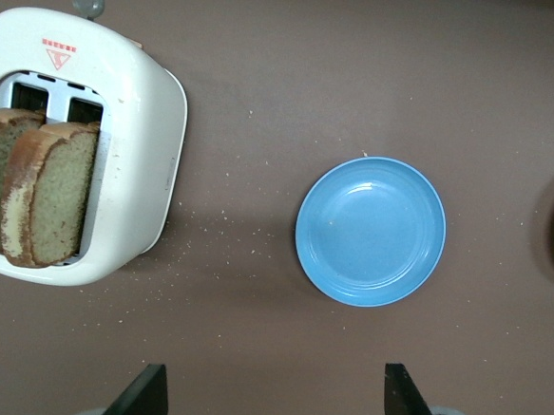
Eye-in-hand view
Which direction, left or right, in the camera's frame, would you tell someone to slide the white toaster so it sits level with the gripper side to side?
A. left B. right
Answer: B
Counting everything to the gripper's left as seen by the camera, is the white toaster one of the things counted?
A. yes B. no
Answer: A
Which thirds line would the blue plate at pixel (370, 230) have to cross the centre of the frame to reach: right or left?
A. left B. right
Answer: A
